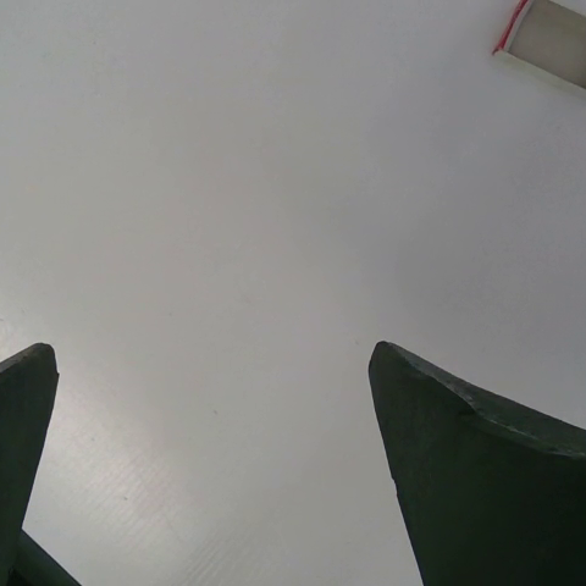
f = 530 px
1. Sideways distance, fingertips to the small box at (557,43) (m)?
0.206 metres to the right.
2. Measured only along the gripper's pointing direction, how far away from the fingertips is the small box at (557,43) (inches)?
9.0 inches.
